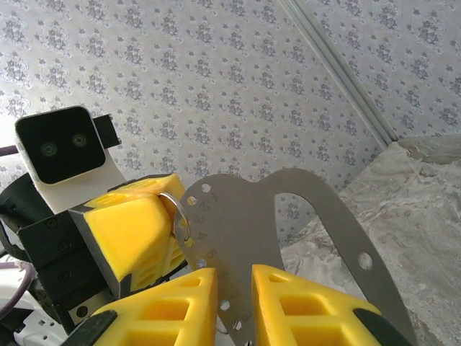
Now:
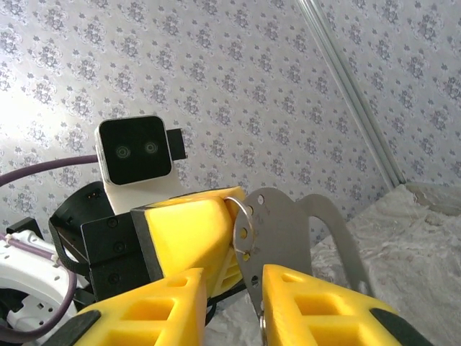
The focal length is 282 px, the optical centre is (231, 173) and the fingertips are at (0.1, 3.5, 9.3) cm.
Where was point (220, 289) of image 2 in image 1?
[169, 268]
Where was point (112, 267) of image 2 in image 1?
[61, 266]
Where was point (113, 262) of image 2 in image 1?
[60, 261]
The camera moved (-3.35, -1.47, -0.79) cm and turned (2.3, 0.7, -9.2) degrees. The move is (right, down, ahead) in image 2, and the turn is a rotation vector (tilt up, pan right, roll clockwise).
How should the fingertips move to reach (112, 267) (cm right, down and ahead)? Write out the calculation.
In image 1: (61, 266)
Lens distortion: small
With the camera's turn undone = (61, 266) rotated by (-2.3, -0.7, 9.2) degrees = (40, 250)
Shift in x = 40 - 112 = -72 px
Pixels from centre = 40 - 231 = -191 px
Depth = (focal length * move right - pixels from centre * move ahead) / shift = (282 * (-3.35) - (-191) * (-0.79)) / (-72) = (-944.7 - 150.89) / (-72) = -1095.59 / (-72) = 15.2 cm
Right of the camera = (x - centre x) * depth / focal length = (112 - 231) * 15.2 / 282 = -6.4 cm
Down from the camera = (y - centre y) * depth / focal length = (267 - 173) * 15.2 / 282 = 5.1 cm
From the fingertips = (right, down, depth) - fingertips = (-6.4, 5.1, 15.2) - (0.1, 3.5, 9.3) = (-6.5, 1.6, 5.9) cm
Between the fingers? no
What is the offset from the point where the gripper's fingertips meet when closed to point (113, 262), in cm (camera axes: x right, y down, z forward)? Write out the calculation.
In image 1: (60, 261)
Lens distortion: small
With the camera's turn undone = (60, 261) rotated by (-2.3, -0.7, 9.2) degrees = (40, 245)
Shift in x = 40 - 113 = -73 px
Pixels from centre = 40 - 231 = -191 px
Depth = (focal length * move right - pixels from centre * move ahead) / shift = (282 * (-3.35) - (-191) * (-0.79)) / (-73) = (-944.7 - 150.89) / (-73) = -1095.59 / (-73) = 15.0 cm
Right of the camera = (x - centre x) * depth / focal length = (113 - 231) * 15.0 / 282 = -6.3 cm
Down from the camera = (y - centre y) * depth / focal length = (262 - 173) * 15.0 / 282 = 4.7 cm
From the fingertips = (right, down, depth) - fingertips = (-6.3, 4.7, 15.0) - (0.1, 3.5, 9.3) = (-6.4, 1.2, 5.7) cm
Between the fingers? no
